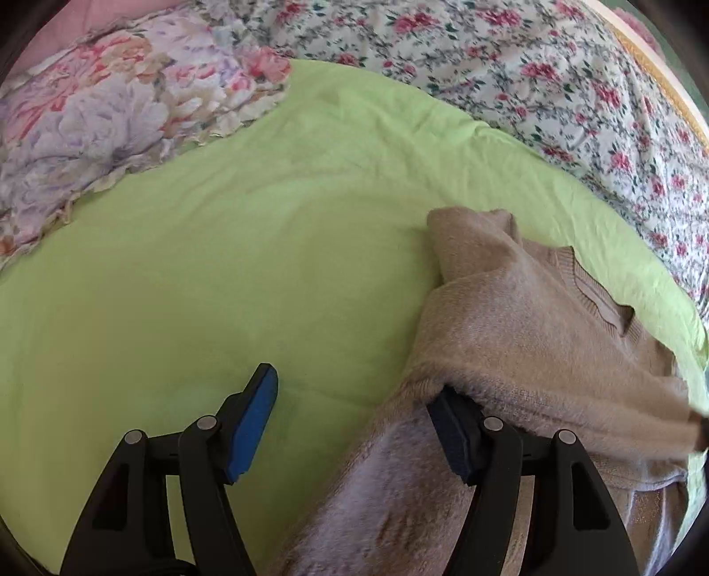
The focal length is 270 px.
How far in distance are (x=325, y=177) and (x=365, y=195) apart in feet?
0.14

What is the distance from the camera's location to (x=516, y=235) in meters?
0.22

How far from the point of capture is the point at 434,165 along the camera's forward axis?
29.0cm

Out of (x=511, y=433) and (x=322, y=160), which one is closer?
(x=511, y=433)

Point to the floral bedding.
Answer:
(510, 67)

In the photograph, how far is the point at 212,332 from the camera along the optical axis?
0.445 ft

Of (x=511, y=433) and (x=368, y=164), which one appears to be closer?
(x=511, y=433)

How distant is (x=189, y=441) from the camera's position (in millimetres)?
62

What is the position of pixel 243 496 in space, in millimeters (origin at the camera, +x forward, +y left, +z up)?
(90, 46, -88)

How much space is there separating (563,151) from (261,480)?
48.1cm

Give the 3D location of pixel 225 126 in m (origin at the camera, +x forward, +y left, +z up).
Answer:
(0.285, 0.162, 0.221)

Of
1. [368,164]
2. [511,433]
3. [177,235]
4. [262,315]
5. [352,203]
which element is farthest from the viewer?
[368,164]

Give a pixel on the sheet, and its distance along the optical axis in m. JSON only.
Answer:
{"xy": [222, 275], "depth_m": 0.159}

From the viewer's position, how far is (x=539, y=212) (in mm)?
278

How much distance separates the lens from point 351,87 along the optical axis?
0.998 ft

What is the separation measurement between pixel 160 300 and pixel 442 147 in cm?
34.5

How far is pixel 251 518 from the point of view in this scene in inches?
3.30

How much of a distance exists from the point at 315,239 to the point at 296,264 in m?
0.03

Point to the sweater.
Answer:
(523, 337)

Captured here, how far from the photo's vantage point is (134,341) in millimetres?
119
